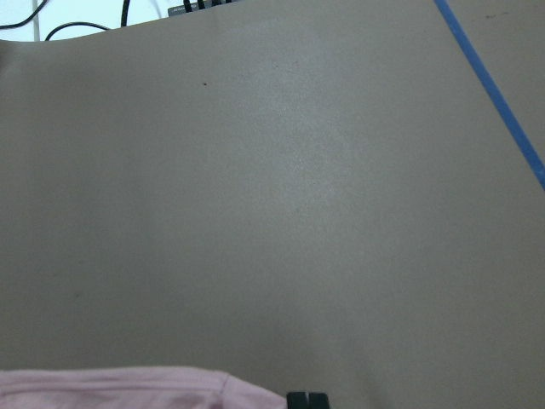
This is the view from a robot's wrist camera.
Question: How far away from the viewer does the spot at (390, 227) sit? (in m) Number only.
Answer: 0.265

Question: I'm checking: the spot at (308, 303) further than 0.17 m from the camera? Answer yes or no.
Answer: yes

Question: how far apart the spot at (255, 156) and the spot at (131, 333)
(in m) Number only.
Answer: 0.143

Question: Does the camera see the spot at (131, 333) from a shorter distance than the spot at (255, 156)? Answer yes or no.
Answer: yes

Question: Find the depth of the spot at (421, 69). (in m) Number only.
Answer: 0.315

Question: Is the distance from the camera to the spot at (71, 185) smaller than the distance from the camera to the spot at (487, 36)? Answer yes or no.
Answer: yes

